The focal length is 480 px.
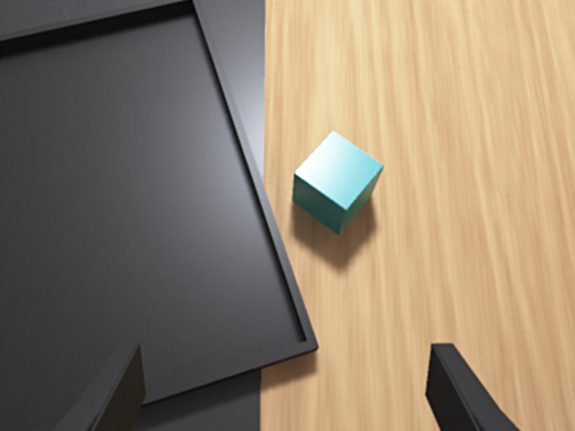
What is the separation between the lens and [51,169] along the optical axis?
1.155 feet

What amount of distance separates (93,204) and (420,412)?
0.863ft

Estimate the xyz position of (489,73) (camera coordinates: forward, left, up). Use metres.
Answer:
(0.403, -0.167, 0.117)

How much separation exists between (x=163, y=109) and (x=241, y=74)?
71 millimetres

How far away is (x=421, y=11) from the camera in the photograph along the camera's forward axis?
0.43 meters

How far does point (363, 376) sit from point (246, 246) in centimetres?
11.6

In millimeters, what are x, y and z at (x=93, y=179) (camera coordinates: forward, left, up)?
(350, 142, 26)

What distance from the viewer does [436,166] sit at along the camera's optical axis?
365mm

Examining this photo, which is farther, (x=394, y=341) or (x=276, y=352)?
(x=394, y=341)

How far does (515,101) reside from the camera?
39.2 cm

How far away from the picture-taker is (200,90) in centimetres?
38.4

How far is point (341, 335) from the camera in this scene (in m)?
0.31

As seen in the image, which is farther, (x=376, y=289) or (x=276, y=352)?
(x=376, y=289)

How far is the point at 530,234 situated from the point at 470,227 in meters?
0.04

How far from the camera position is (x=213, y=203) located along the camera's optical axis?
1.129ft

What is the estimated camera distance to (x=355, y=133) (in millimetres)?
376

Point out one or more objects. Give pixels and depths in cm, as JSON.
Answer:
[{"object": "block", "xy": [335, 181], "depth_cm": 31.0}]
